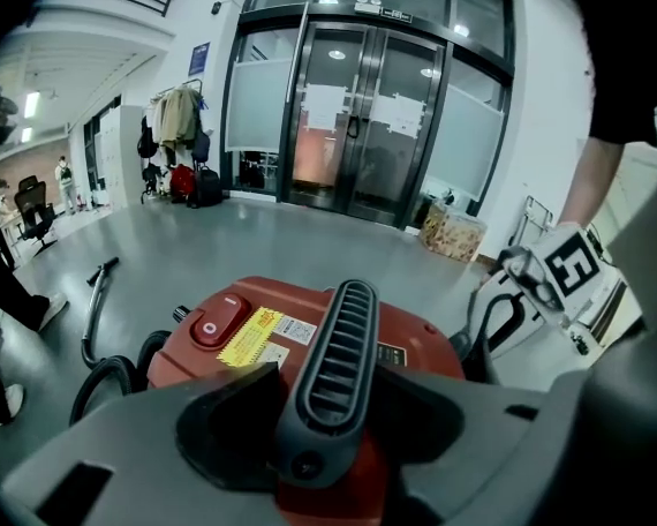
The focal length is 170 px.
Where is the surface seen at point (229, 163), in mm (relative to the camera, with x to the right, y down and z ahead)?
(-1426, -1493, 2179)

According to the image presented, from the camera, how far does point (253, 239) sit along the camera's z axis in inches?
50.50

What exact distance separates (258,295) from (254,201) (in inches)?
95.75

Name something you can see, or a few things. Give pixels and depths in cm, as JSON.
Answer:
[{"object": "yellow label", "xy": [250, 336], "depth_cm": 12.2}, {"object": "red switch", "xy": [216, 327], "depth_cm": 11.8}, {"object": "black ribbed handle", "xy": [334, 338], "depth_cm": 8.4}]

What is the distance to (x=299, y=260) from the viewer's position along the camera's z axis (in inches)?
45.10

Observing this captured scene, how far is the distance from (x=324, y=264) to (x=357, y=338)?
1071mm

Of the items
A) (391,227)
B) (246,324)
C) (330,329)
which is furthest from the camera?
(391,227)

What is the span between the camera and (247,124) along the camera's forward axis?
6.189 ft

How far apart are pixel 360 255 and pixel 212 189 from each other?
6.164 ft

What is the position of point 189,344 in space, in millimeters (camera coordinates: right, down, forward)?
(-103, 59, 99)

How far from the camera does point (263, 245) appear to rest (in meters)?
1.23

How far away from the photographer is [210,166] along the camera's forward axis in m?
1.99

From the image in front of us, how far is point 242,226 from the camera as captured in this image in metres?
1.45

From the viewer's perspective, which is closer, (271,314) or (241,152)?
(271,314)

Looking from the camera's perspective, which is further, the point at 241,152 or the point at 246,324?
the point at 241,152

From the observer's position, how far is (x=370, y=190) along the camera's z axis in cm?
214.0

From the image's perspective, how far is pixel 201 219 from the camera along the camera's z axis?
4.782 ft

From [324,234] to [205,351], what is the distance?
1.56m
